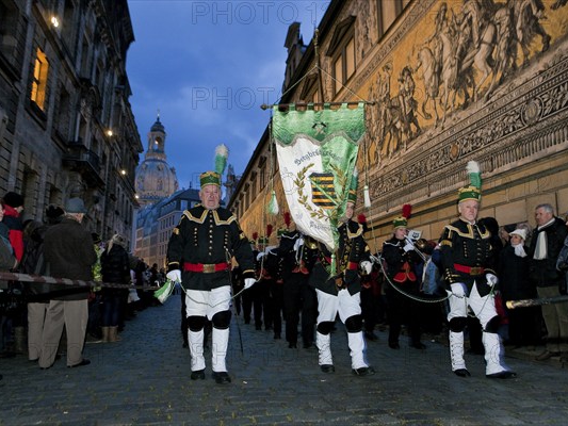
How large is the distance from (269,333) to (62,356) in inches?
147

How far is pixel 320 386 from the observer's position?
4.09 metres

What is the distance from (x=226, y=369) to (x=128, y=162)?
3808 centimetres

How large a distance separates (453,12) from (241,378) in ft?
26.6

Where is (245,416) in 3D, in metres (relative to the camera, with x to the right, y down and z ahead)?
(-0.27, 1.46, 3.13)

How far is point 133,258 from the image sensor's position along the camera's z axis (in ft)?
35.0

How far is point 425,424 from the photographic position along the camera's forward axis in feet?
9.69

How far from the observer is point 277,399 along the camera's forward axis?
3.58m

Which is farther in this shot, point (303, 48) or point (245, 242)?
point (303, 48)

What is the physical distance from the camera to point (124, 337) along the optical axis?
813cm

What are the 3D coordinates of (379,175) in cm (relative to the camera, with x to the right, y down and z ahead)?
(267, -105, 1206)

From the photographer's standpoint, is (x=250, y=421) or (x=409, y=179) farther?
(x=409, y=179)

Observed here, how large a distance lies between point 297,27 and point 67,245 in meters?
25.0

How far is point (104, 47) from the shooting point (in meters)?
26.5

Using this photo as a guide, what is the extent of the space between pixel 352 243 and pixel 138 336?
503cm

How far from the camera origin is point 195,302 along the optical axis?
15.3 feet

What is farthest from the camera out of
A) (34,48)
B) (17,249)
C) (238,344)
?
(34,48)

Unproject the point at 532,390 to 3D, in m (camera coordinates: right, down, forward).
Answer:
(2.26, 1.62, 3.91)

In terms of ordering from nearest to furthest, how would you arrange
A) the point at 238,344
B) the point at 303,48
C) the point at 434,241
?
the point at 238,344, the point at 434,241, the point at 303,48

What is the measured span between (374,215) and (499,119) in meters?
5.47

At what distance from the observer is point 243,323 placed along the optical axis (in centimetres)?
1064

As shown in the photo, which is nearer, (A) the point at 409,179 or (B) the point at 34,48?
(A) the point at 409,179

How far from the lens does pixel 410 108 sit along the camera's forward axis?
1033 cm
